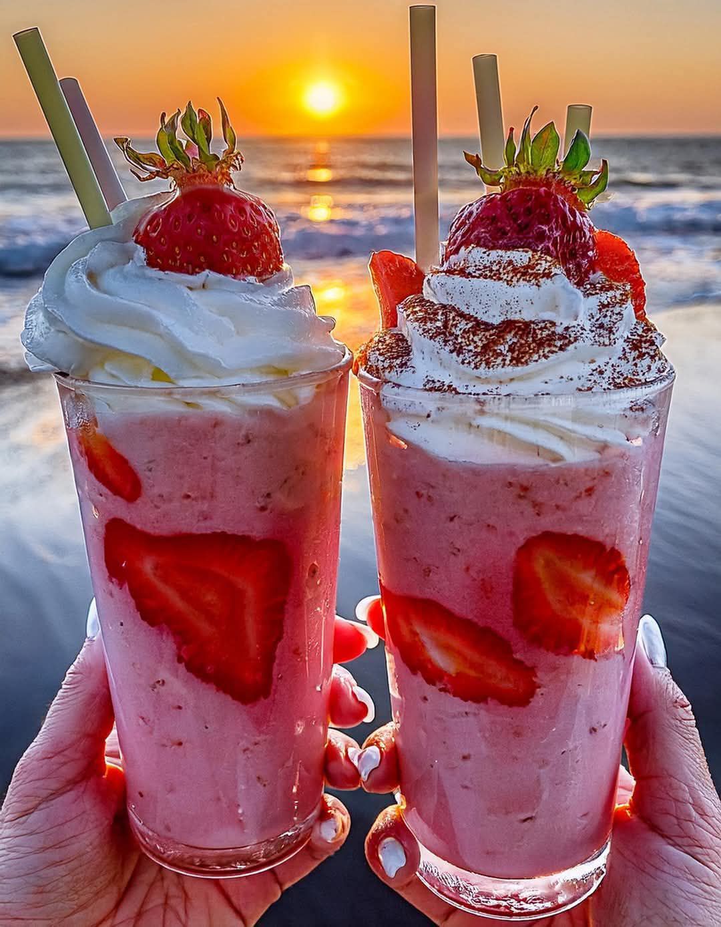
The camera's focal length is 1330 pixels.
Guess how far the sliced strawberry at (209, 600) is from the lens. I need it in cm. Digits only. 38.0
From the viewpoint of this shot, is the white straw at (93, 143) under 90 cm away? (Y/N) Y
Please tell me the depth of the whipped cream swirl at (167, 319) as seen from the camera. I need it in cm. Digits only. 36.5
